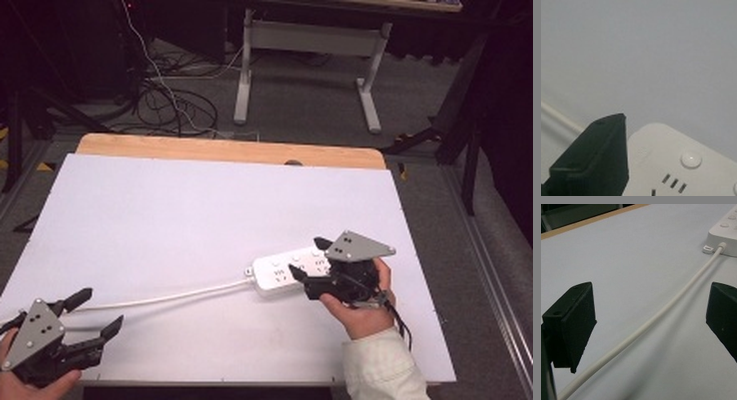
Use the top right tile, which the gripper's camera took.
Q: Given pixel (637, 4) and pixel (649, 68), return the one farther from the camera.
A: pixel (637, 4)
Q: Depth-wise, which is further back, pixel (699, 108) or pixel (603, 4)?
A: pixel (603, 4)
Q: how far away is pixel (561, 48) from the camera in this shot
A: 330 millimetres
Q: which is deeper pixel (669, 16) or pixel (561, 67)
A: pixel (669, 16)
Q: How far does pixel (603, 4) sit from pixel (561, 48)?
A: 100 millimetres
